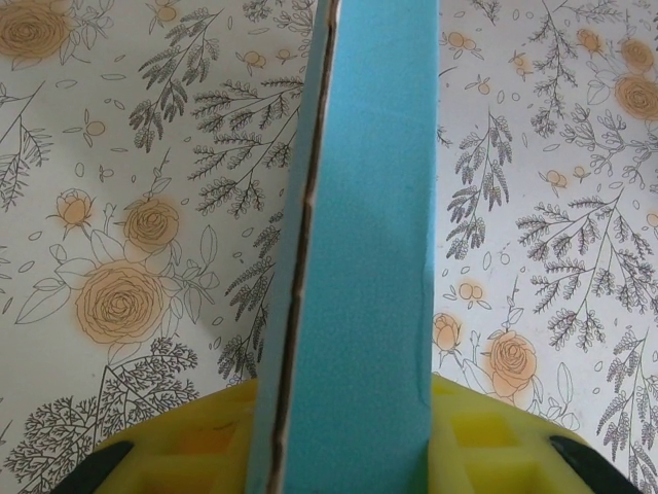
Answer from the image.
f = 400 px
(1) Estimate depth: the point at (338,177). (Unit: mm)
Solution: Depth: 75 mm.
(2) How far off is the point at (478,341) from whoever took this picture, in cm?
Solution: Depth: 21.0 cm.
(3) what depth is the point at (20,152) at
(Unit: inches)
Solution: Roughly 8.1 in from the viewpoint.
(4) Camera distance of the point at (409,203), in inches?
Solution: The depth is 3.0 in.
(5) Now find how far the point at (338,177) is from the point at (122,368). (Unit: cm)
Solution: Just about 16.0 cm.
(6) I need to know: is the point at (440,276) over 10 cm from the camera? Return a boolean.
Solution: true
